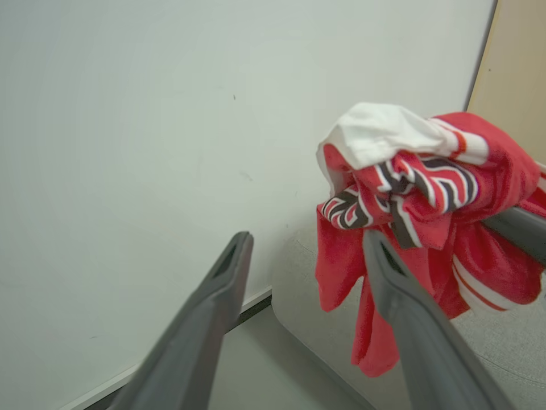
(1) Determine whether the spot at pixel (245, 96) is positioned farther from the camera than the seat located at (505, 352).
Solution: yes
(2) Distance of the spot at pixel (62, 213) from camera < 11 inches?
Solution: no
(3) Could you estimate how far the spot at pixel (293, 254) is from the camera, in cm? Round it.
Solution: About 61 centimetres from the camera.
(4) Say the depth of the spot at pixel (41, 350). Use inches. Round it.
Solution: The camera is 18 inches from the spot at pixel (41, 350).
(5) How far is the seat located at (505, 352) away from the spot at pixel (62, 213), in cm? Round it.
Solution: Around 68 centimetres.
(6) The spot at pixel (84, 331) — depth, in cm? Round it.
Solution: Depth: 50 centimetres.
